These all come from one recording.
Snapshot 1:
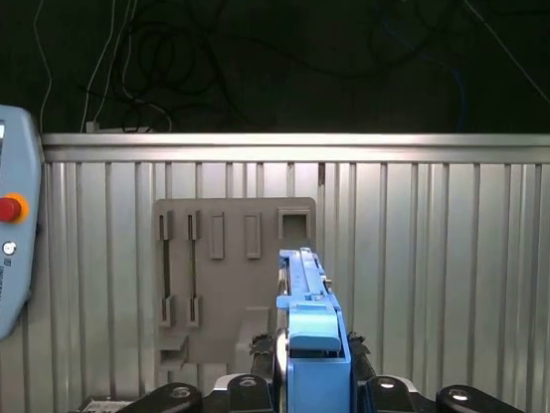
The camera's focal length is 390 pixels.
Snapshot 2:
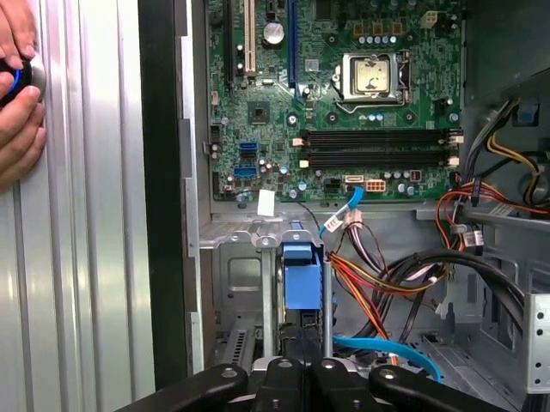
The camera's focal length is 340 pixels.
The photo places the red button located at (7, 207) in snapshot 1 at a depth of 0.462 metres.
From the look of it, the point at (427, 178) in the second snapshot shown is 0.336 metres from the camera.
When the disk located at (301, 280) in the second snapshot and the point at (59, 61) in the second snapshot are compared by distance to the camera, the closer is the disk located at (301, 280) in the second snapshot.
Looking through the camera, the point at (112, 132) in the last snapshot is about 0.353 metres away.
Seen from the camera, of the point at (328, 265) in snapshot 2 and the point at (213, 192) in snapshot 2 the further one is the point at (213, 192) in snapshot 2.
